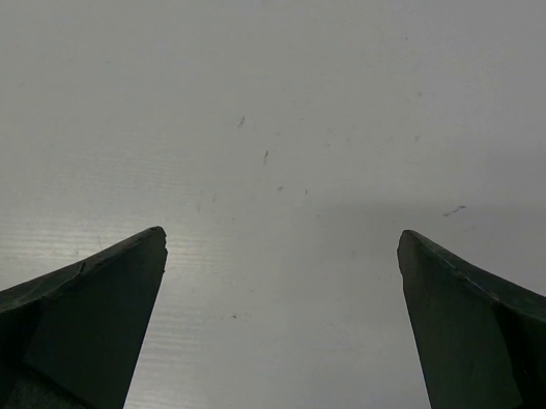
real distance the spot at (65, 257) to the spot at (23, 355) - 0.258 meters
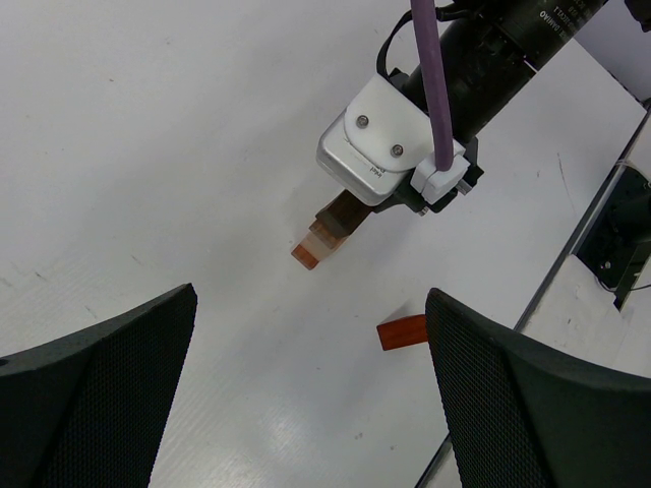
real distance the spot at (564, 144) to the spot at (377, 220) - 0.341 meters
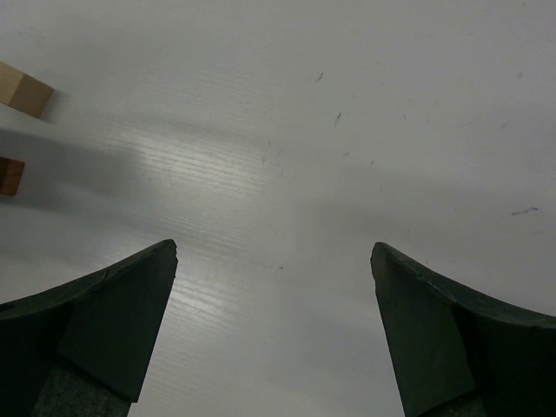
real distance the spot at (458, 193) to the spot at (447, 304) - 0.189 meters
